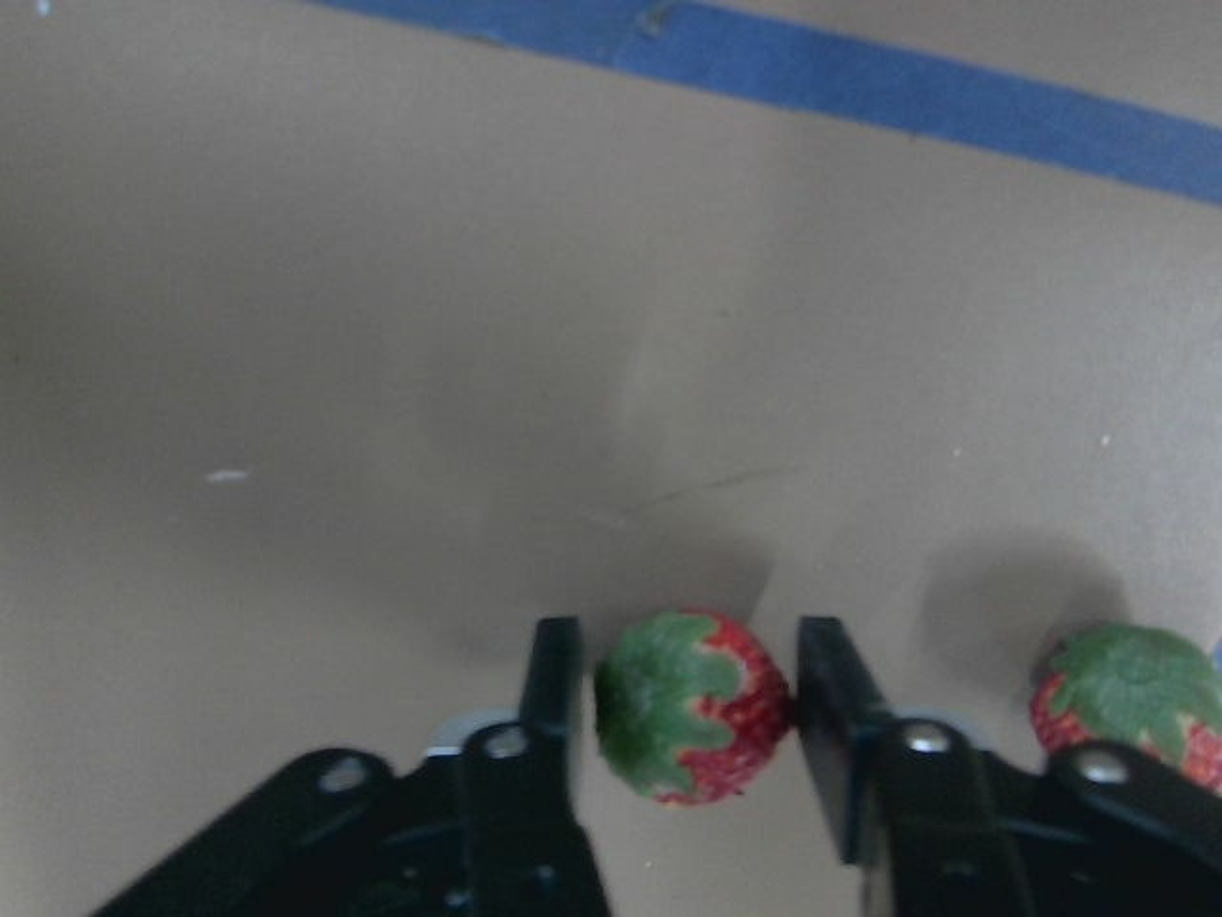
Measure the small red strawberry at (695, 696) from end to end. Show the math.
Real span ≈ 3.1 cm
Edges: (624, 778), (750, 634)
Span in the image = √((750 − 624)² + (778 − 634)²) = 191 px
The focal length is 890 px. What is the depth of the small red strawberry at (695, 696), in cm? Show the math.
Depth = focal length × real span ÷ span in the image = 890 × 3.1 ÷ 191 = 14.4 cm
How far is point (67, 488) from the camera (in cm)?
13.6
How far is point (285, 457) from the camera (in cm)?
13.6
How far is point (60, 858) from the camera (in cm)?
17.4
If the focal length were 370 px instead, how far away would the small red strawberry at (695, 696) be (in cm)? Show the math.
Depth = focal length × real span ÷ span in the image = 370 × 3.1 ÷ 191 = 6.0 cm
